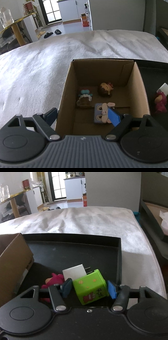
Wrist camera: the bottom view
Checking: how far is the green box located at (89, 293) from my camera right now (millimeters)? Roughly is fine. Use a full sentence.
From where the picture was taken, the green box located at (89, 293) is about 124 mm away.
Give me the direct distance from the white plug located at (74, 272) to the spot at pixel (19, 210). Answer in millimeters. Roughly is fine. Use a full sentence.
distance from the white plug located at (74, 272) to the spot at pixel (19, 210) is roughly 1783 mm
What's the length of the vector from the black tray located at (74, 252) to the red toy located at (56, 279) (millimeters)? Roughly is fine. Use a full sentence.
The red toy located at (56, 279) lies at a distance from the black tray located at (74, 252) of about 108 mm.
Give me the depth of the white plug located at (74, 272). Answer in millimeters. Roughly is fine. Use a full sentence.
The range from the camera to the white plug located at (74, 272) is 197 mm.
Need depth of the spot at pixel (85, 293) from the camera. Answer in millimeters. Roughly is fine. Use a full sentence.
Looking through the camera, the spot at pixel (85, 293) is about 123 mm away.
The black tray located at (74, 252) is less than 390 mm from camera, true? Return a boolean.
True
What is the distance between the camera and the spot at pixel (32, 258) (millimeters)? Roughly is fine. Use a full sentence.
The camera sees the spot at pixel (32, 258) at a depth of 242 mm.
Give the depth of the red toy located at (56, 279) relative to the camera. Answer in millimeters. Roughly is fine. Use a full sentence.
Seen from the camera, the red toy located at (56, 279) lies at a depth of 178 mm.
